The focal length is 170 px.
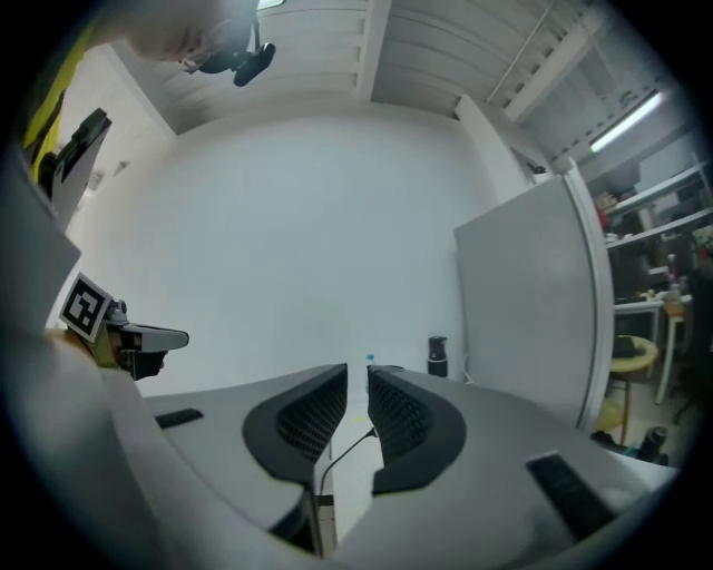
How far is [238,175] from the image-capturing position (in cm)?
73.4

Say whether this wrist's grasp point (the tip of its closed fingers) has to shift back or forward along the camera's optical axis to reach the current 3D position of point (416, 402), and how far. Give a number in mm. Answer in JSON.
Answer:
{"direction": "back", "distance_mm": 47}

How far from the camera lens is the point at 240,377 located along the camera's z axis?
23.10 inches

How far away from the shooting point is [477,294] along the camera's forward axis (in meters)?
0.613

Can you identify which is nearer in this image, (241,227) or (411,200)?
(241,227)

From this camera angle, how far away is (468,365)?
2.088ft

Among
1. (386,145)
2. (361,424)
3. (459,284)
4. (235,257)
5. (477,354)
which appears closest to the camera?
(361,424)

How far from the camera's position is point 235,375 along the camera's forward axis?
58.5cm

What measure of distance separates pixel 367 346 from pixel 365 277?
298 mm

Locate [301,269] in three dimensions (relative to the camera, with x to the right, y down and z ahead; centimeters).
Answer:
(-23.8, -5.2, 70.0)

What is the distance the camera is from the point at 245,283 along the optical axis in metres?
0.657

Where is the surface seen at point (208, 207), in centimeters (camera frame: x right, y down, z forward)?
(-79.1, -39.9, 68.4)

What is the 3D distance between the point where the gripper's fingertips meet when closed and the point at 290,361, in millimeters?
653

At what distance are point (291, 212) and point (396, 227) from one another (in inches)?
20.09

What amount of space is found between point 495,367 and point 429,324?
339 millimetres

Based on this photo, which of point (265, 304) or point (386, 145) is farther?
point (386, 145)

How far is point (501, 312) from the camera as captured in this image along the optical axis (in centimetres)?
50.7

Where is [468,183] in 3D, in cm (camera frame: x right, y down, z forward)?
(76.2, -67.8, 93.0)

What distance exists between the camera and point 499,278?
516 mm

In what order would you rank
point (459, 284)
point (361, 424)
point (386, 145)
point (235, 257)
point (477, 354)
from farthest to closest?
point (386, 145)
point (459, 284)
point (235, 257)
point (477, 354)
point (361, 424)

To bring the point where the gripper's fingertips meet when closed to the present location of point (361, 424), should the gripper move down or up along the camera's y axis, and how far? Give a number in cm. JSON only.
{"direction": "down", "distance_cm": 46.8}

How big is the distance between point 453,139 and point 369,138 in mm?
753

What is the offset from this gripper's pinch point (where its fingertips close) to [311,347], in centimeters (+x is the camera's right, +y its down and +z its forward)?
(-18.0, 21.8, 54.8)

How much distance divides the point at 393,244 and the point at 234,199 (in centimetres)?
84.9

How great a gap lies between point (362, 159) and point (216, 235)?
879mm

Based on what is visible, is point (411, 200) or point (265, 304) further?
point (411, 200)

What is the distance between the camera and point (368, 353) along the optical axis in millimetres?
683
